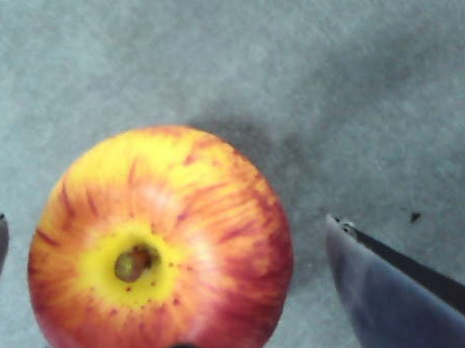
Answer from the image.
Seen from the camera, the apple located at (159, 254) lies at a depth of 10.7 cm.
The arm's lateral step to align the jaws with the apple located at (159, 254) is 0.4 cm left.
